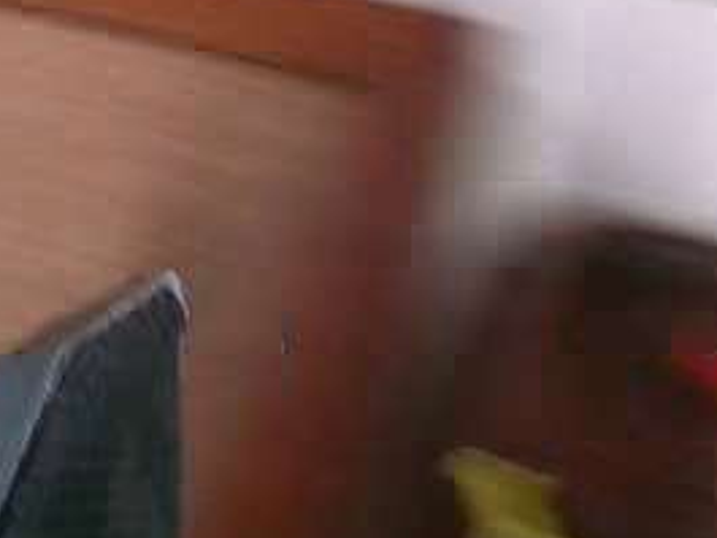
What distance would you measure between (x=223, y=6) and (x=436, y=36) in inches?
1.55

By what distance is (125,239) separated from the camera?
172mm

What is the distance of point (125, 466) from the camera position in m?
0.086

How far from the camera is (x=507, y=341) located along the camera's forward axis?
166 millimetres

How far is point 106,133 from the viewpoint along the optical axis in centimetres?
18.2

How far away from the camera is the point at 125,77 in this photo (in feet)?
0.615

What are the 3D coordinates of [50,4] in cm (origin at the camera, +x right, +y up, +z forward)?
(-5.7, 4.9, 19.5)

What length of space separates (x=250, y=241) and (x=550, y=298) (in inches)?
1.92

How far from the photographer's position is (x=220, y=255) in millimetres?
171

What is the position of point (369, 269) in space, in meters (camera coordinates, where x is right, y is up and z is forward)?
(0.002, 0.000, 0.171)

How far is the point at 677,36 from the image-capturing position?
0.679ft

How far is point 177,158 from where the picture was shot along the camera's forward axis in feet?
0.589

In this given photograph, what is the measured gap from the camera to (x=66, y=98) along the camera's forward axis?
0.185m

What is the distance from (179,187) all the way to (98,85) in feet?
0.088

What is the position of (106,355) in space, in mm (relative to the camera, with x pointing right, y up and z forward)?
(-20, -7, 85)

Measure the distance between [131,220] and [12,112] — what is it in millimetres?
32
